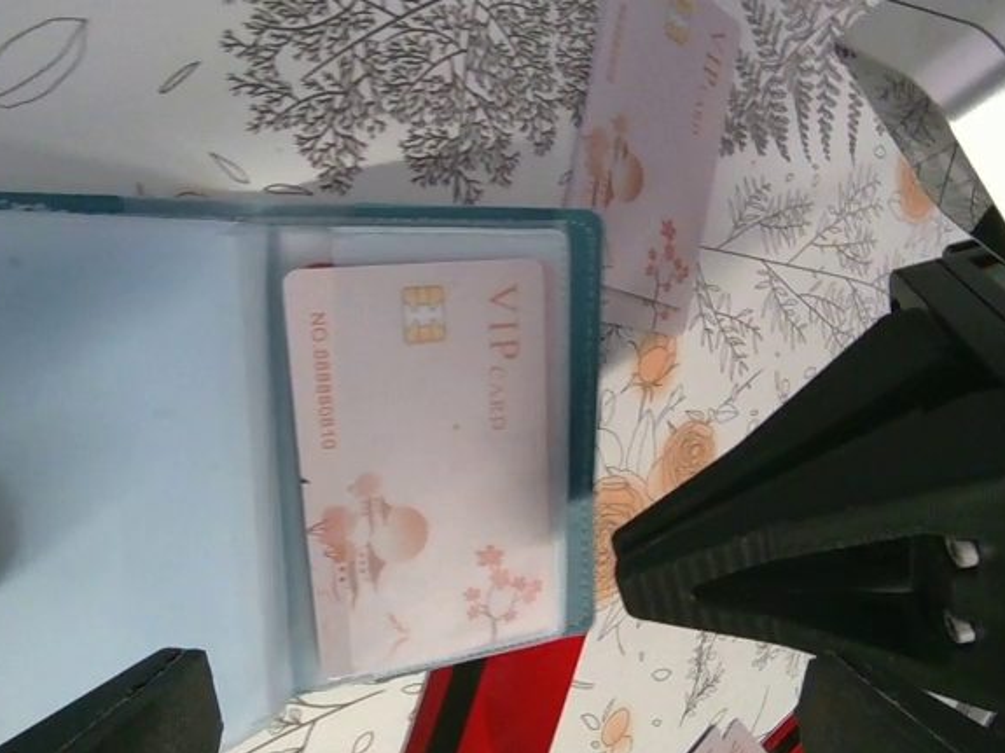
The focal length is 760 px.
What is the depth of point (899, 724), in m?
0.071
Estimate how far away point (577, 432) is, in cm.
17.4
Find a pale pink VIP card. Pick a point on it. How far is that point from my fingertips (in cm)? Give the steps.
Where the fingertips would meet: at (512, 690), depth ≈ 9.5 cm
Pale pink VIP card: at (415, 336), depth ≈ 15.3 cm
Ahead = object depth - fingertip depth = 15.3 - 9.5 = 5.8 cm
Right of the fingertips ≈ -1.9 cm
Down from the fingertips ≈ -5.1 cm
Distance = √(ahead² + right² + down²) = √(5.8² + (-1.9)² + (-5.1)²) = 8.0 cm
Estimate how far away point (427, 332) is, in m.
0.153
